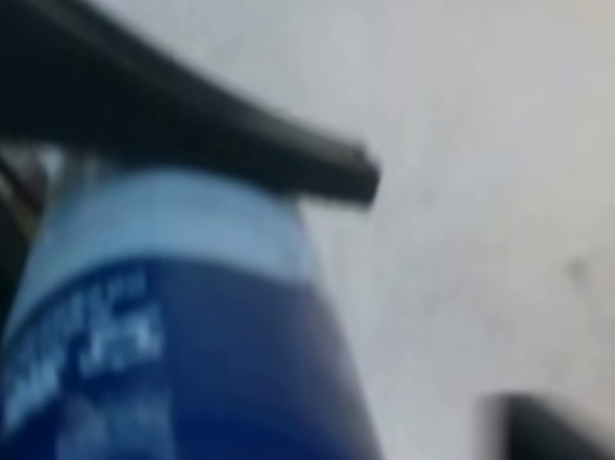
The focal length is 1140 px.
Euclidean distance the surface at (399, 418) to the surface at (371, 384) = 18 millimeters
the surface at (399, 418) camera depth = 450 millimeters
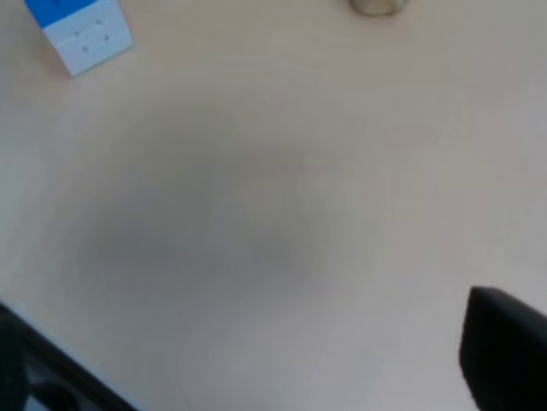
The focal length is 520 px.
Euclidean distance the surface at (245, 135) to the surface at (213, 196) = 53 millimeters
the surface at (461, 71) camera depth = 409 millimeters
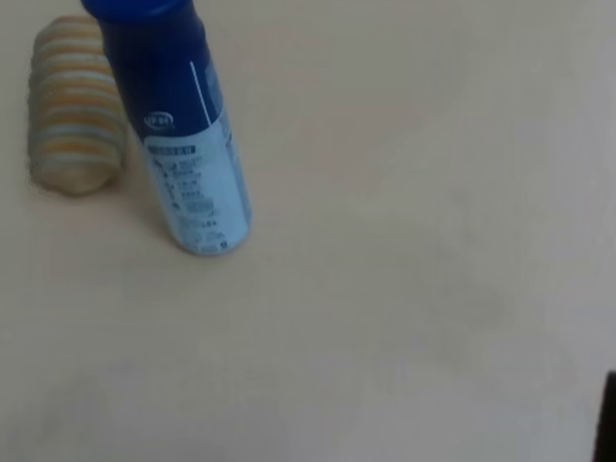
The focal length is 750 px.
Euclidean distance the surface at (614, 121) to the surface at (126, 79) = 322 millimeters
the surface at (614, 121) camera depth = 501 millimeters
